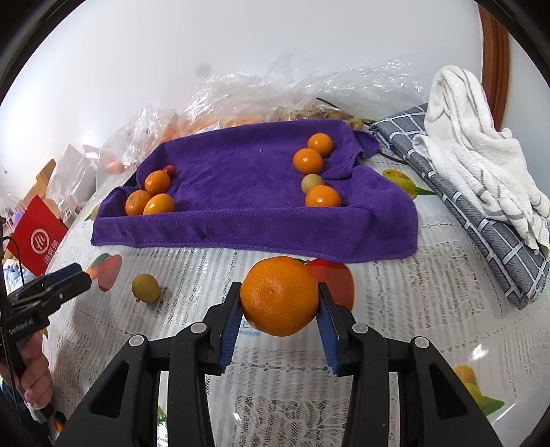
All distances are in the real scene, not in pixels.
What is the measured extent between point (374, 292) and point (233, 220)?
0.12 meters

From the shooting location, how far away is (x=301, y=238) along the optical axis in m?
0.17

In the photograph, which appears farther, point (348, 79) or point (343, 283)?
point (348, 79)

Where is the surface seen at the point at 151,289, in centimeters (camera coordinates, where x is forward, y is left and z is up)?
(15.4, 10.9, -4.7)

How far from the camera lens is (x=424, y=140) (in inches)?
7.53

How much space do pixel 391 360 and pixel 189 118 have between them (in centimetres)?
44.4

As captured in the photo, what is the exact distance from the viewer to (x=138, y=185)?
0.28 m

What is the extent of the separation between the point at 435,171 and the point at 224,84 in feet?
1.22

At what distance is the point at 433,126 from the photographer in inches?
8.82

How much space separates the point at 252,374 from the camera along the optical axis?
4.68 inches

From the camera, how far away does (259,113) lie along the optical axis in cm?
32.6

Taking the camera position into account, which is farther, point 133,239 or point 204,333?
point 133,239

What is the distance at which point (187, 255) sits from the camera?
0.637 ft

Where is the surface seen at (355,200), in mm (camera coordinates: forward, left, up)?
(174, -66, 29)

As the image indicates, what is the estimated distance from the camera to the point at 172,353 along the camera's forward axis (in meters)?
0.06

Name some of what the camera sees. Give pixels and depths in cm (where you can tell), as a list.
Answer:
- red box (38, 237)
- grey checked cloth (481, 220)
- purple towel (241, 186): 24.8 cm
- small yellow-green fruit (145, 288): 15.1 cm
- white towel (474, 144)

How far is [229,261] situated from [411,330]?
0.522ft

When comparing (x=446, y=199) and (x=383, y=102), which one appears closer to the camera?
(x=446, y=199)
